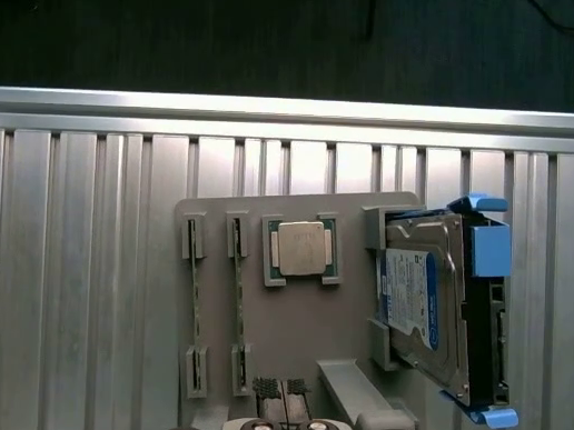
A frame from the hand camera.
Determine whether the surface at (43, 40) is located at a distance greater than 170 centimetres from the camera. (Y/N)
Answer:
N
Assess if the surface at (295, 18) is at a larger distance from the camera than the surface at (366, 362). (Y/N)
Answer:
Y
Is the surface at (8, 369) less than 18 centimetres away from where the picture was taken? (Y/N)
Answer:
N
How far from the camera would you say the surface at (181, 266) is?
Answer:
36.7 centimetres
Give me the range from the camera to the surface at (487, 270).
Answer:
22.7 centimetres
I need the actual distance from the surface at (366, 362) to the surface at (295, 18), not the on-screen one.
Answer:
114.0 centimetres
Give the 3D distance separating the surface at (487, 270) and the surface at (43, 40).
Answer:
134.5 centimetres
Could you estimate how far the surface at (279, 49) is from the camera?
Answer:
126.3 centimetres
